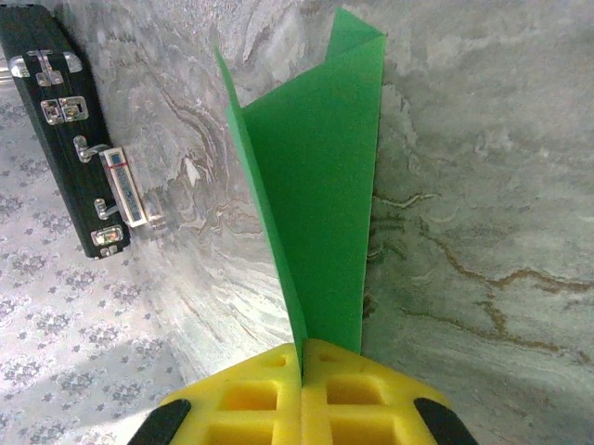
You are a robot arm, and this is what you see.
- the green paper at 306,138 up/down from approach axis (gripper frame): up 4.9 centimetres
- remaining end effector advance to the green paper at 306,138: 3.8 centimetres
